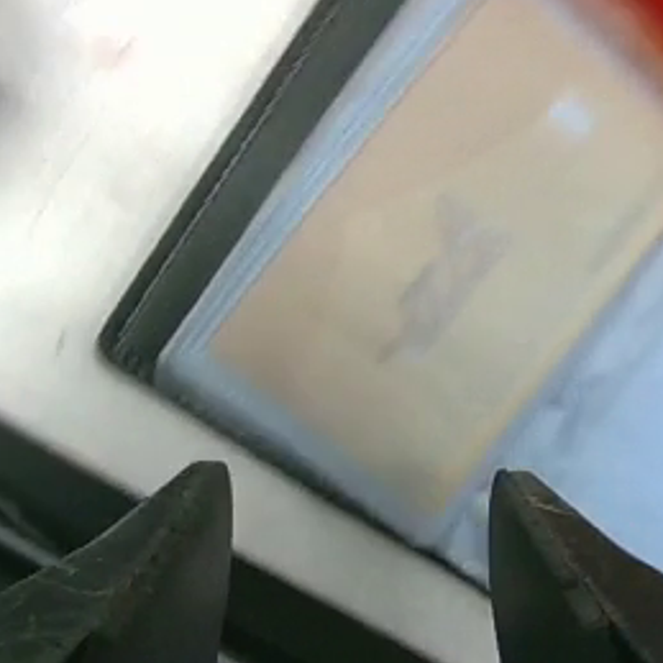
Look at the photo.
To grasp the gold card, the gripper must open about 55 mm.
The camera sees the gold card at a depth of 190 mm.
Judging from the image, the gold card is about 90 mm long.
